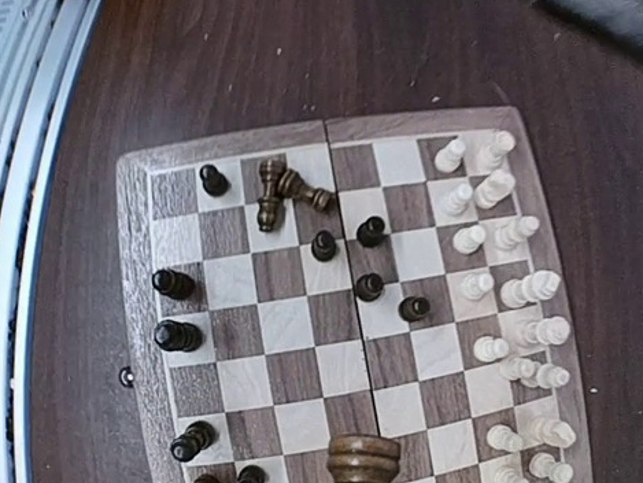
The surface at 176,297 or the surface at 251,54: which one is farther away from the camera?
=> surface at 251,54
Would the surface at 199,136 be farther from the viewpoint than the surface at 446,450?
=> Yes
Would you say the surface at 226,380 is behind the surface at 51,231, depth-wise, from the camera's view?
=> No
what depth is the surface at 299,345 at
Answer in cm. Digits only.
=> 26.9
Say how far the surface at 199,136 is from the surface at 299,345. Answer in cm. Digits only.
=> 16.4
